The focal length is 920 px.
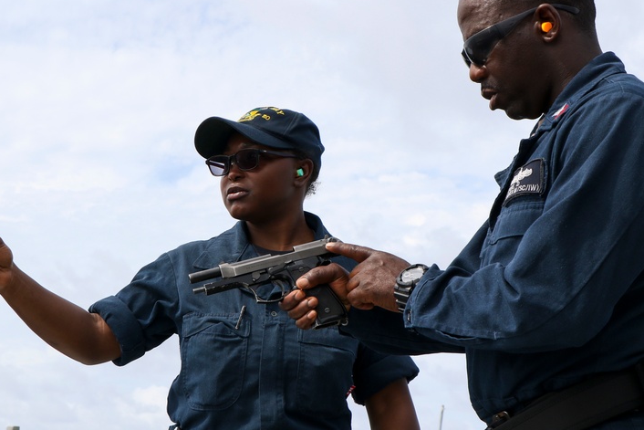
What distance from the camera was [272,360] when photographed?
3.45 metres

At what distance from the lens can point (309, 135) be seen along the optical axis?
400cm

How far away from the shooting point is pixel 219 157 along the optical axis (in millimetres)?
3857

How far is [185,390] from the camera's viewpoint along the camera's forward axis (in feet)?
11.4

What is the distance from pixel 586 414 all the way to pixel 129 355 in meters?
2.10

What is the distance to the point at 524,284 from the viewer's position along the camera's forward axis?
2.04 meters

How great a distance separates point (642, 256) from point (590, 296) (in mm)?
184

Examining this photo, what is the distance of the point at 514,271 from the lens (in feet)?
6.76

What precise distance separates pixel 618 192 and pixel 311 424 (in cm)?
173

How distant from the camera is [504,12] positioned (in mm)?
2539

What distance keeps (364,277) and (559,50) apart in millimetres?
799

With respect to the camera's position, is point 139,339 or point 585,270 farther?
point 139,339

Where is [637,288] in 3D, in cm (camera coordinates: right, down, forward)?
(74, 17, 218)

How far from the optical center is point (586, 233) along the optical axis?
6.75 ft

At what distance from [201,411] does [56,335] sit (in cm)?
65

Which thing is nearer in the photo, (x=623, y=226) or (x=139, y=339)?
(x=623, y=226)

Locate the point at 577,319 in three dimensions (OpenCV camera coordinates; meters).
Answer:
(0.55, 0.23, 2.02)

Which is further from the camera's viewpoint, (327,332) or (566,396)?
(327,332)

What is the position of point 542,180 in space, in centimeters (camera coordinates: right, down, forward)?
(53, -8, 224)

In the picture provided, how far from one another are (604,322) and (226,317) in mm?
1778

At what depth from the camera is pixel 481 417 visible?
240cm
